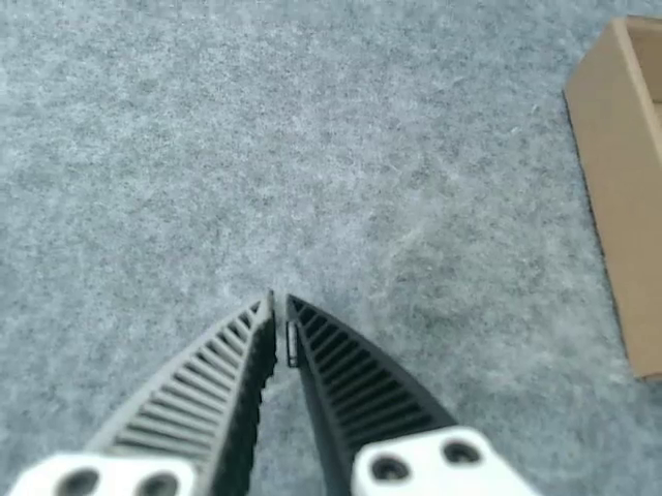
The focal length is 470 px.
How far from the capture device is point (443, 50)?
251 millimetres

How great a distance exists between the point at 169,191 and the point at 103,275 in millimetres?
42

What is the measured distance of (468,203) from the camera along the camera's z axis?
204 millimetres

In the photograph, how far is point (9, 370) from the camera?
15.0cm

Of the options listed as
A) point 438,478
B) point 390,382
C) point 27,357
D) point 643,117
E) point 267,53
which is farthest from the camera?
point 267,53

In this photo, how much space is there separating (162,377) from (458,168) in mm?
163

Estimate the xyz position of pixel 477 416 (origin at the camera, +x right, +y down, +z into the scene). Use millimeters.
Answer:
(50, 57, 160)

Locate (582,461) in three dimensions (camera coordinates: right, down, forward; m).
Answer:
(0.085, 0.071, 0.158)

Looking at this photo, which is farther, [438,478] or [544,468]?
[544,468]

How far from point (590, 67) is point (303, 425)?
0.200 meters

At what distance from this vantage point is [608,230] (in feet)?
0.629

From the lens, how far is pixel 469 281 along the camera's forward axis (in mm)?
185

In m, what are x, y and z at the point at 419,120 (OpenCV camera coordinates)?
(0.043, -0.063, 0.225)

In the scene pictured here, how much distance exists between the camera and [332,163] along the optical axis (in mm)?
207

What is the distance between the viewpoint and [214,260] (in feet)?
0.582

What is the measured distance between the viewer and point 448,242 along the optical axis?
0.193 m

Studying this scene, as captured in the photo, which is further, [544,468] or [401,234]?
[401,234]

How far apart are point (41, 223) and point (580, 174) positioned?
230mm

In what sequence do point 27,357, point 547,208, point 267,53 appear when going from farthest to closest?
point 267,53
point 547,208
point 27,357

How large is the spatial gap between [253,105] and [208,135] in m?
0.027

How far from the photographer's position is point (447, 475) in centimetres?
6.9

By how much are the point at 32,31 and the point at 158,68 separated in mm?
66
